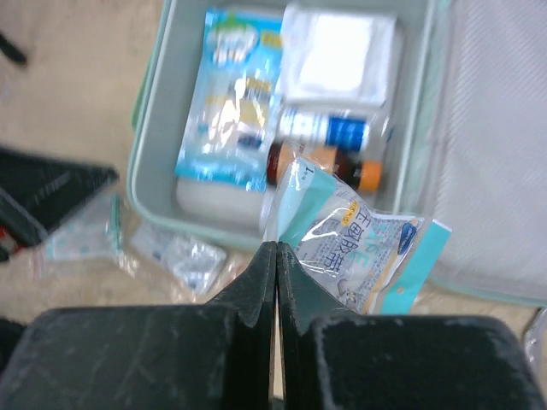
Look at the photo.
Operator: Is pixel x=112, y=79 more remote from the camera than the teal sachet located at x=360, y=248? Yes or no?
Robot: Yes.
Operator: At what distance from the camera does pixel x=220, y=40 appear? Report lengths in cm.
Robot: 34.0 centimeters.
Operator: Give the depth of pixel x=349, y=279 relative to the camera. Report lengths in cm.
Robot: 16.0 centimeters.
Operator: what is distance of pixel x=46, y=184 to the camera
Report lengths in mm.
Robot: 227 millimeters.
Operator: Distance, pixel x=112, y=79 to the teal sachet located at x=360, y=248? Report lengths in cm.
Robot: 36.3 centimeters.
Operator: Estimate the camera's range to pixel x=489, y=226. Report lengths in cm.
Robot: 25.5 centimeters.
